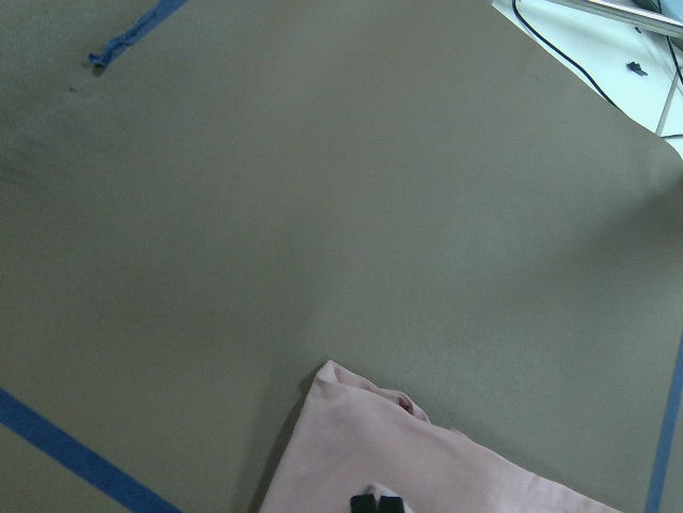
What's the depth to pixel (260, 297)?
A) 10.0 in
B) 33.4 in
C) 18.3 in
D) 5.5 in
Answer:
A
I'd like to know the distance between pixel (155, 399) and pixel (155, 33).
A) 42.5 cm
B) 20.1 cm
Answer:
B
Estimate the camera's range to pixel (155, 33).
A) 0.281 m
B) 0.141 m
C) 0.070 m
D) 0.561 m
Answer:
A
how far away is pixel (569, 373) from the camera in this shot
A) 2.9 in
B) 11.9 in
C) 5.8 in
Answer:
B
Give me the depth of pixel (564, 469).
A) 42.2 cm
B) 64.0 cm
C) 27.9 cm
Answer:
C
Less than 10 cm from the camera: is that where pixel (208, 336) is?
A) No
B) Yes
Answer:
A
